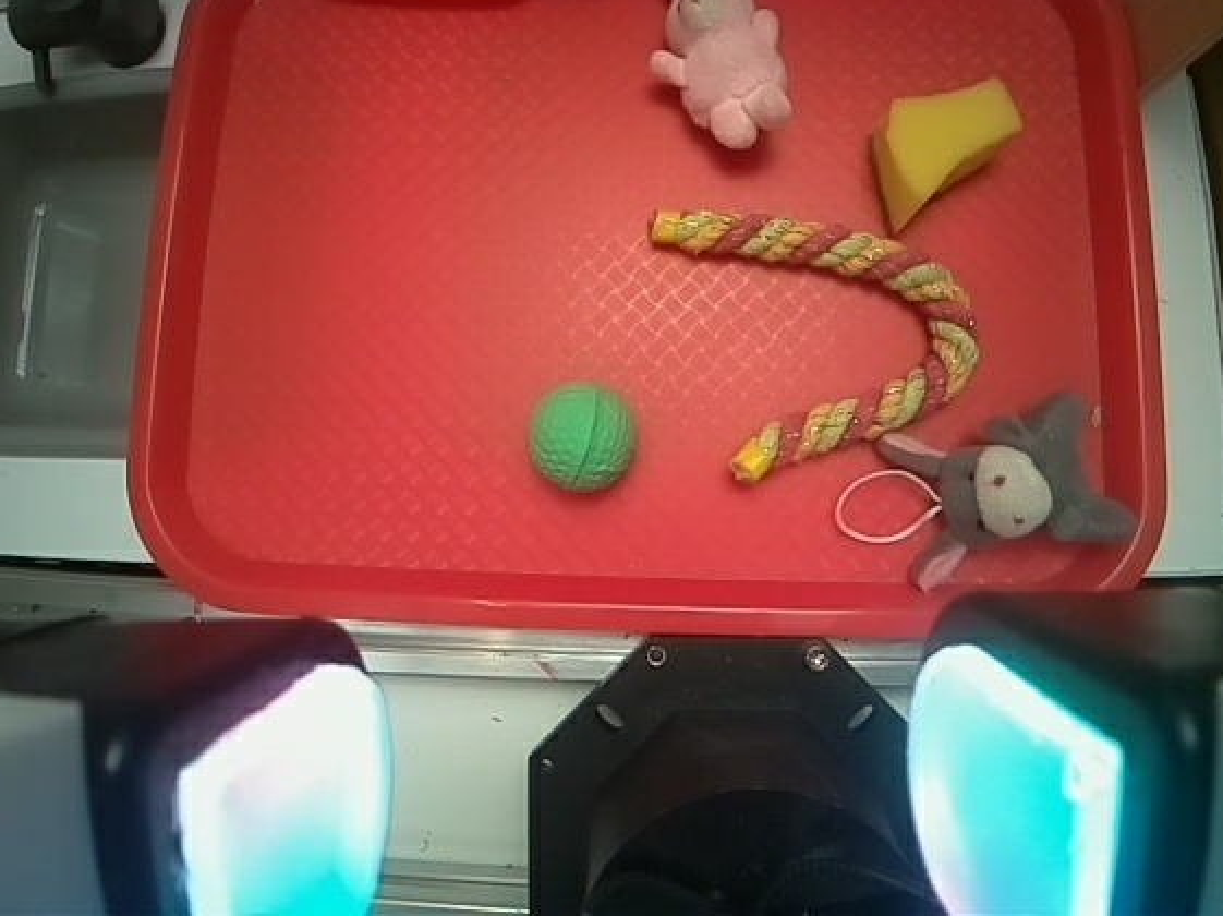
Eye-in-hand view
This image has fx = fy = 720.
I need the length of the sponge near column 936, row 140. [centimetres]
6.1 centimetres
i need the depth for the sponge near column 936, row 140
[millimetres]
271 millimetres
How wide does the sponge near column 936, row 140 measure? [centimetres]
4.0 centimetres
